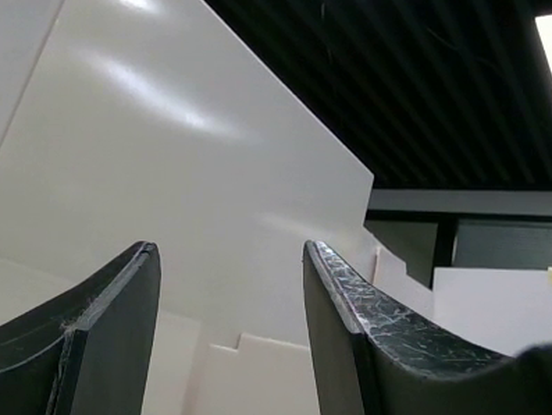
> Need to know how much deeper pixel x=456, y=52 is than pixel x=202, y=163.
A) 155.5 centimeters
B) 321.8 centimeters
A
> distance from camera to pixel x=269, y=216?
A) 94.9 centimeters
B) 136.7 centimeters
B
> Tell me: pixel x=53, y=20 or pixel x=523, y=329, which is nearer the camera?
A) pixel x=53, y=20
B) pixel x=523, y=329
A
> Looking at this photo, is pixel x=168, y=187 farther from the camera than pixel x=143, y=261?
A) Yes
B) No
A
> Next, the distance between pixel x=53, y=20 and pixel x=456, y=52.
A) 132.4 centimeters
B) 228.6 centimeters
B
